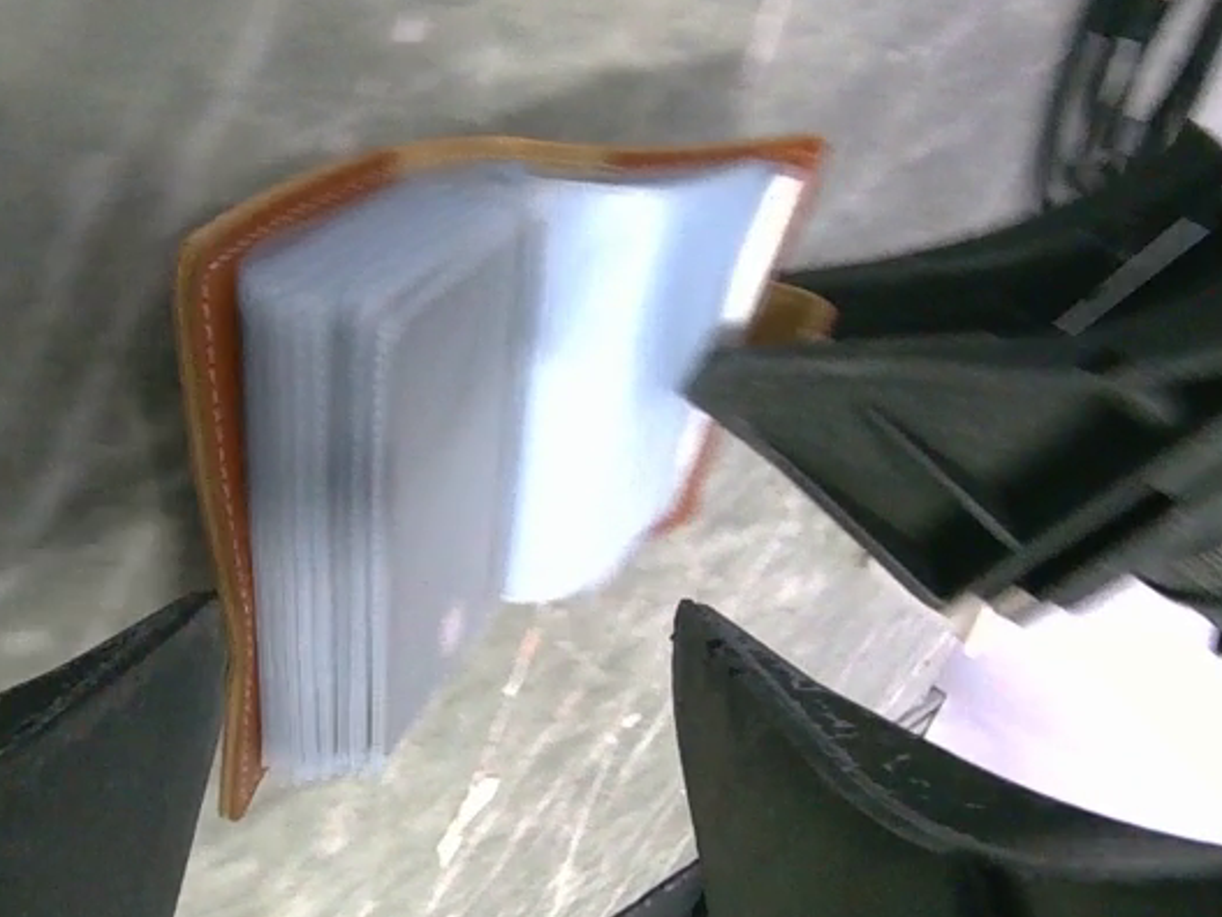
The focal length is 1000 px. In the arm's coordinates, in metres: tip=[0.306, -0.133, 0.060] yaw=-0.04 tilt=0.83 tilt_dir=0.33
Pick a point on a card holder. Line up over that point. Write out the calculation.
Card holder: pixel (387, 533)
Where the gripper would land: (368, 560)
Offset right in the image ≈ 0.004 m
Offset up in the image ≈ 0.003 m
Image right, in the arm's axes = (cos(yaw), sin(yaw)) = (cos(-0.04), sin(-0.04)) = (0.999, -0.040)
Image up, in the arm's axes = (-sin(yaw), cos(yaw)) = (0.040, 0.999)
Move = offset right × image right + offset up × image up = 0.004 × (0.999, -0.040) + 0.003 × (0.040, 0.999) = (0.004, 0.003) m
New position = tip + move = (0.306, -0.133) + (0.004, 0.003) = (0.310, -0.130) m
Distance to move = √(0.004² + 0.003²) = 0.005 m
Lined up to begin with (within 0.02 m)? 0.005 < 0.02, so yes
